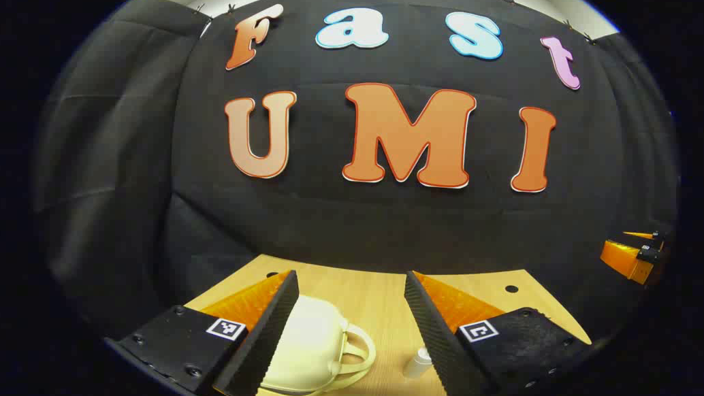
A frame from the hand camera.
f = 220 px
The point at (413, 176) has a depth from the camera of 62cm.
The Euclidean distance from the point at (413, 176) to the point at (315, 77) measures 45cm.
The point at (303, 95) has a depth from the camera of 59cm.
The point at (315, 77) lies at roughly 56cm from the camera.
